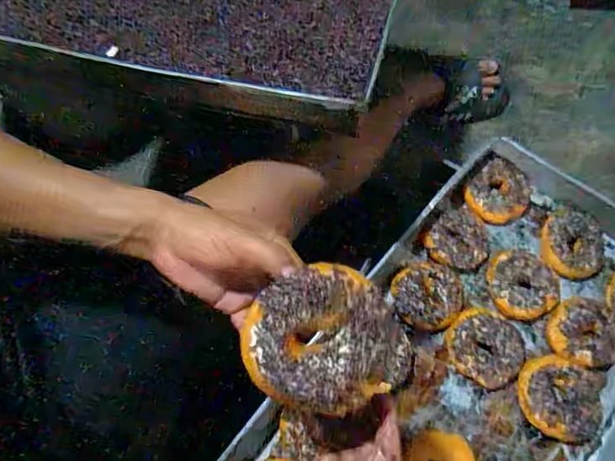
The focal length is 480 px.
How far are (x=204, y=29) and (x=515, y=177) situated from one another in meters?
0.487

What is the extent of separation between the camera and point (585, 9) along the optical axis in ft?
3.274

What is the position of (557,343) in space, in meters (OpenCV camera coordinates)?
(0.337, 0.152, 0.633)

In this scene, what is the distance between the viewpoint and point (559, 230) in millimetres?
691

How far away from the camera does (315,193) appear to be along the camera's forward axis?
1.841 feet

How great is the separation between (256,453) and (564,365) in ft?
1.367

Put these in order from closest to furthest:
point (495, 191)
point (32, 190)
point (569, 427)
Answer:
point (32, 190) < point (569, 427) < point (495, 191)

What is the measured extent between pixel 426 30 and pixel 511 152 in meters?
0.547

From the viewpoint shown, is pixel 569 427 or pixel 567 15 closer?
pixel 569 427

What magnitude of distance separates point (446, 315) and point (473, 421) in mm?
142

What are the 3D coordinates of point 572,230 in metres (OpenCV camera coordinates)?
(0.389, 0.001, 0.688)

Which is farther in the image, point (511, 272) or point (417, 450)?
point (511, 272)

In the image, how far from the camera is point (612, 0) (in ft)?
3.258

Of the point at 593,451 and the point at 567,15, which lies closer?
the point at 593,451

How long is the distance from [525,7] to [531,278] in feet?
2.317

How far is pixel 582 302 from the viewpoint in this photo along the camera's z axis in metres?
0.636

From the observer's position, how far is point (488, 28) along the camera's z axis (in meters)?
1.074

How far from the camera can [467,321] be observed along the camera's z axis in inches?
25.27

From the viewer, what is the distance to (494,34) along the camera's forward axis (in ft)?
3.518

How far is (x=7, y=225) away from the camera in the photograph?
0.365 m

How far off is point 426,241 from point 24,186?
1.638 feet

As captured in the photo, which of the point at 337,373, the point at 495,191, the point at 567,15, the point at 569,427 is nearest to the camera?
the point at 337,373

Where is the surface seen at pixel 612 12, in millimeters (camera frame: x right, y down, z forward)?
(662, -473, 1015)
